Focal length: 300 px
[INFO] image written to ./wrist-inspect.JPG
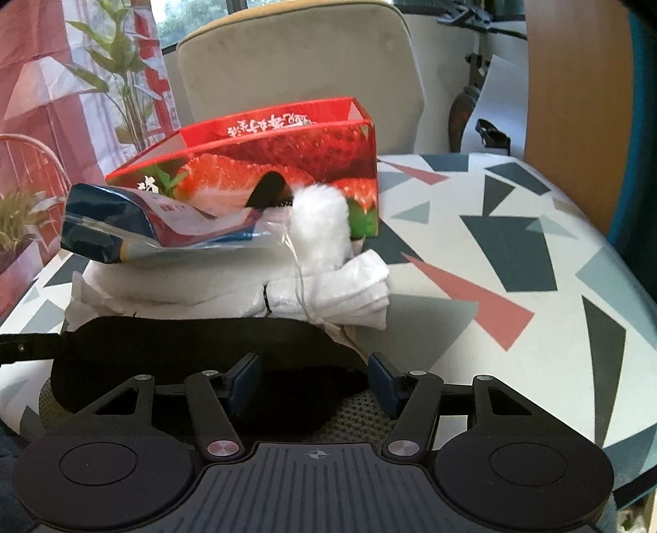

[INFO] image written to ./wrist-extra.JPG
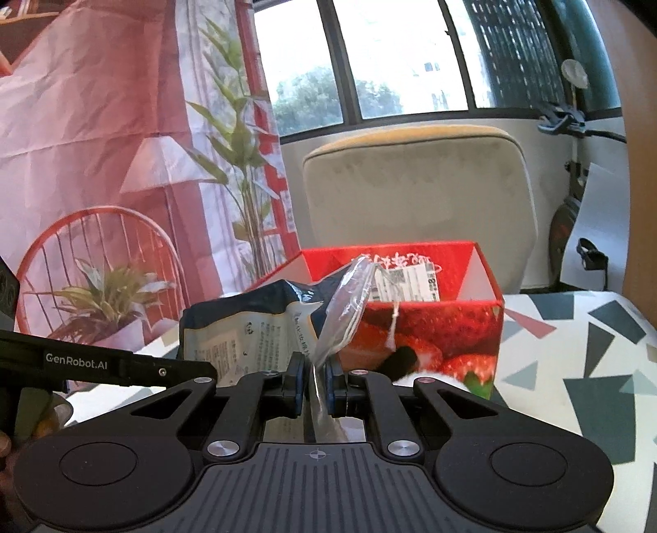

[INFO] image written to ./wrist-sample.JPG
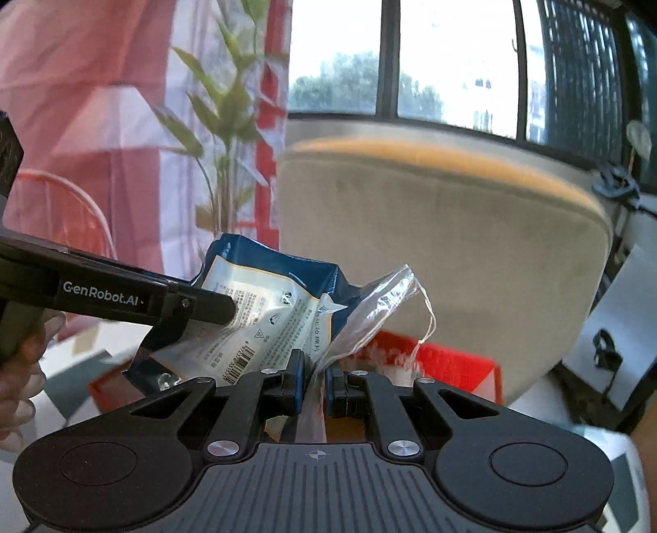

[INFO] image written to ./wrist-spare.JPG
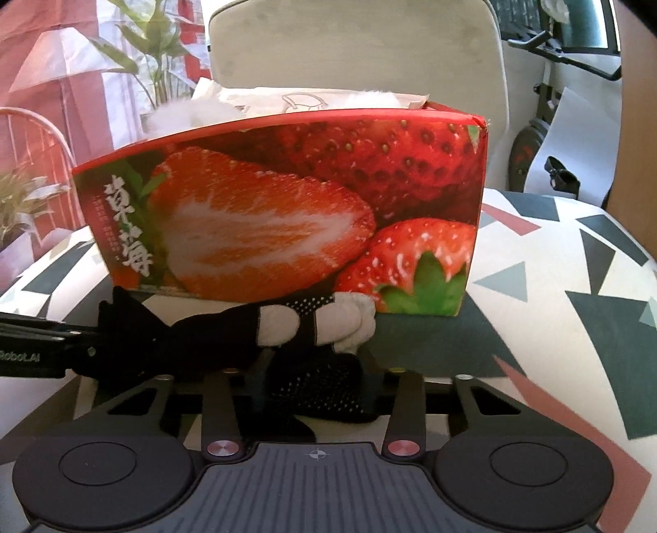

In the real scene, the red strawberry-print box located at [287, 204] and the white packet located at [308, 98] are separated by 230 millimetres, point to point.
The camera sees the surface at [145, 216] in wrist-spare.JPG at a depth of 204 millimetres.
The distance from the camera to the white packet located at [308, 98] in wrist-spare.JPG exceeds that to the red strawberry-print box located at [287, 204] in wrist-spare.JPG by 144 millimetres.
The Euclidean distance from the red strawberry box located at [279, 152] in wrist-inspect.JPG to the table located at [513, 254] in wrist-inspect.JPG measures 270 millimetres.
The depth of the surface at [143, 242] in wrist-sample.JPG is 566 millimetres.
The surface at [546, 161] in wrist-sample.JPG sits 1147 millimetres from the camera.
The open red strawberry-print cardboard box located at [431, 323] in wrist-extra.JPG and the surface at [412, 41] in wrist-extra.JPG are 2095 millimetres apart.
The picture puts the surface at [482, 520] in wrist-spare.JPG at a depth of 34 millimetres.
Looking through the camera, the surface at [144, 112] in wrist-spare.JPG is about 586 millimetres away.
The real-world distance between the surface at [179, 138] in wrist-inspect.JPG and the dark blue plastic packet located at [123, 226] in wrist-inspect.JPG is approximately 405 millimetres.
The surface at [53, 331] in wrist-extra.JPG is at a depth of 425 millimetres.
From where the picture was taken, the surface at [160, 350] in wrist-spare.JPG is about 164 millimetres away.
